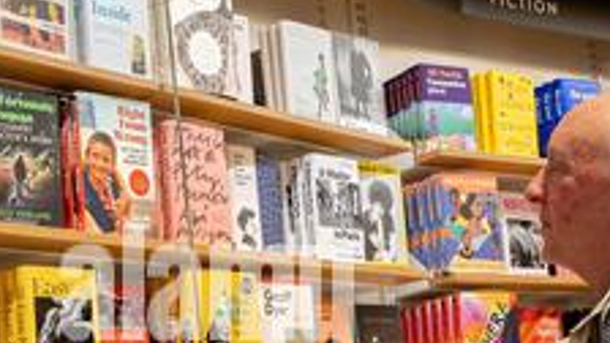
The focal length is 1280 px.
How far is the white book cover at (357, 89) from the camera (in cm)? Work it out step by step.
Edge pixels: (356, 35), (364, 130)
Real span ≈ 30.0 cm
Span in the image = sqrt((364 - 356)^2 + (130 - 35)^2) = 95 px
Depth = focal length * real span / span in the image = 1280 * 30.0 / 95 = 404.2 cm
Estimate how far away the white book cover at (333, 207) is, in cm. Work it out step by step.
Edge pixels: (328, 154), (336, 260)
Real span ≈ 31.4 cm
Span in the image = sqrt((336 - 328)^2 + (260 - 154)^2) = 106 px
Depth = focal length * real span / span in the image = 1280 * 31.4 / 106 = 379.2 cm
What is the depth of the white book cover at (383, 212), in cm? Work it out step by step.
Edge pixels: (380, 162), (387, 262)
Real span ≈ 31.2 cm
Span in the image = sqrt((387 - 380)^2 + (262 - 162)^2) = 100 px
Depth = focal length * real span / span in the image = 1280 * 31.2 / 100 = 399.4 cm
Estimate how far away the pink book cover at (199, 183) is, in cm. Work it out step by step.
Edge pixels: (187, 119), (196, 246)
Real span ≈ 34.0 cm
Span in the image = sqrt((196 - 187)^2 + (246 - 119)^2) = 127 px
Depth = focal length * real span / span in the image = 1280 * 34.0 / 127 = 342.7 cm
